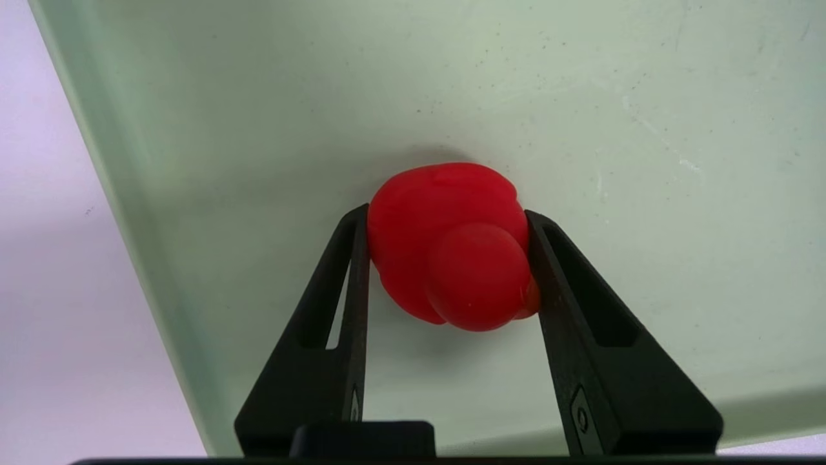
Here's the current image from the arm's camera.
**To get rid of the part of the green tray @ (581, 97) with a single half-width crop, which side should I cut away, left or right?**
Right

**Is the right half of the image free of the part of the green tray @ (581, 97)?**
No

